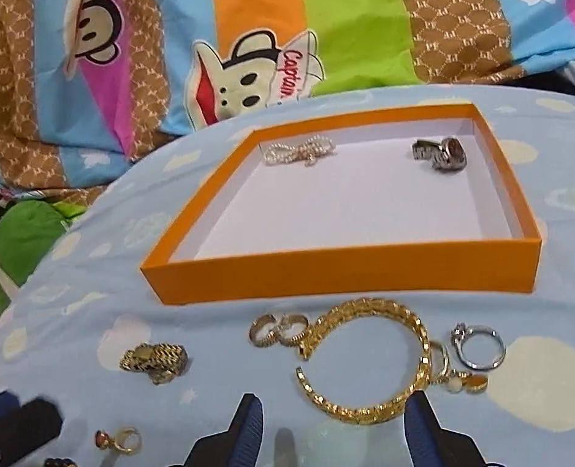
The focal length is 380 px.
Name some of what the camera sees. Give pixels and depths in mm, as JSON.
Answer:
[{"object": "orange box", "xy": [341, 272], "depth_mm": 171}]

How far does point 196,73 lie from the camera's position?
0.55 m

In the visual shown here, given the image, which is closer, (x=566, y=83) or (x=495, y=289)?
(x=495, y=289)

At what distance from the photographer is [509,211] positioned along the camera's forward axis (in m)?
0.19

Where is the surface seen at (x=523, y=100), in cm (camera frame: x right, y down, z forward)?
(26.2, -17.0, 36.2)

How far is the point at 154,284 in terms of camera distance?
0.21 metres

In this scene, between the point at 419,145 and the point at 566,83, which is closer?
the point at 419,145

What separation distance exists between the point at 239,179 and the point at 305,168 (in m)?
0.06

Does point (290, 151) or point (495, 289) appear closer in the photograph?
point (495, 289)

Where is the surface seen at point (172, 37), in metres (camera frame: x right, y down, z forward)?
(-0.198, -0.336, 0.560)

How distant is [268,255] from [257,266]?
0.01 meters

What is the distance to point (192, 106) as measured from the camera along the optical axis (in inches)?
22.16

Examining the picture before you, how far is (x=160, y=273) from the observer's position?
0.20 metres

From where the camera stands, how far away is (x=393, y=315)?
161 millimetres

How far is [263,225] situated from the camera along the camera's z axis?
0.27 metres

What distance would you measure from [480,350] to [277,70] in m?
0.50

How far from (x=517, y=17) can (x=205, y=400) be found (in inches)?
22.93

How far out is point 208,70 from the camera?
530mm
